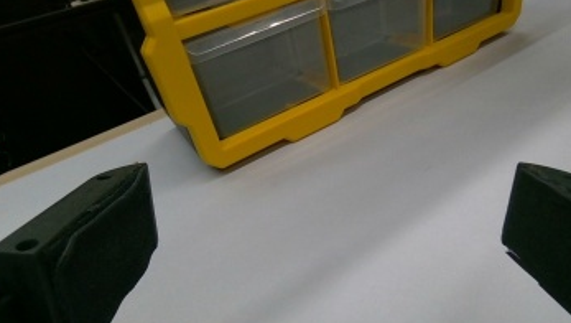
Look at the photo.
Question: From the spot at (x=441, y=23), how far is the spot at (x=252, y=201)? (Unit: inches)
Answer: Around 10.8 in, point to point.

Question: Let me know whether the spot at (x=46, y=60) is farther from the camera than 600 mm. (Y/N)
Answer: Y

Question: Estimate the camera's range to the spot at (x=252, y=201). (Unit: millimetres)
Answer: I'd estimate 262 mm.

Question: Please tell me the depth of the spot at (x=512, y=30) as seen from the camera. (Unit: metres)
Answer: I'd say 0.424 m.

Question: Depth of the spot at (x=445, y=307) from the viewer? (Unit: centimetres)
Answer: Depth: 16.1 cm.

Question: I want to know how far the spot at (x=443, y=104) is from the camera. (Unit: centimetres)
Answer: Maybe 31.6 cm.

